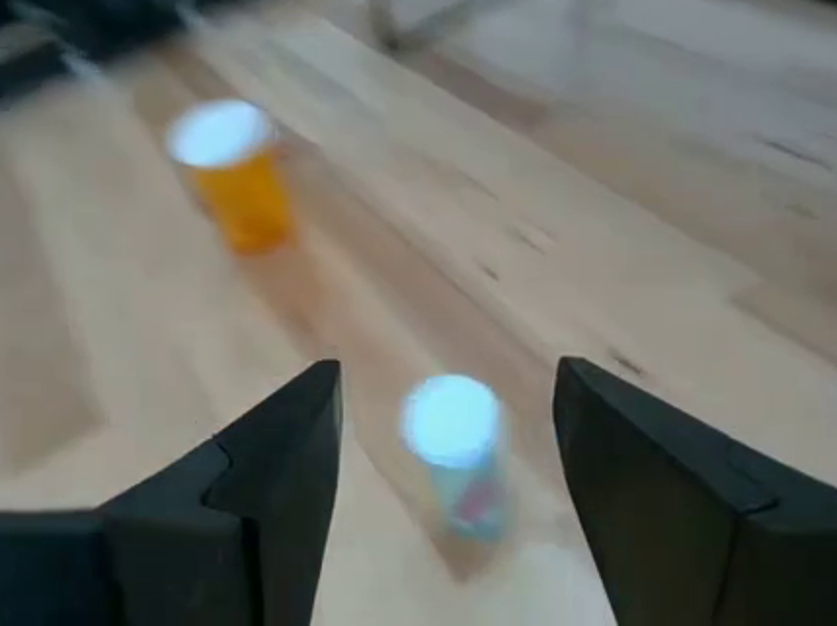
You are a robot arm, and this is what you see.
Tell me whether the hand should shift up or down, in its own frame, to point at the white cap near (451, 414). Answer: down
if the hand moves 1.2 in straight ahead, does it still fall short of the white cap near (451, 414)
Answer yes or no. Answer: yes
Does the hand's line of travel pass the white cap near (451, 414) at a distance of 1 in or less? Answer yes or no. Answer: no
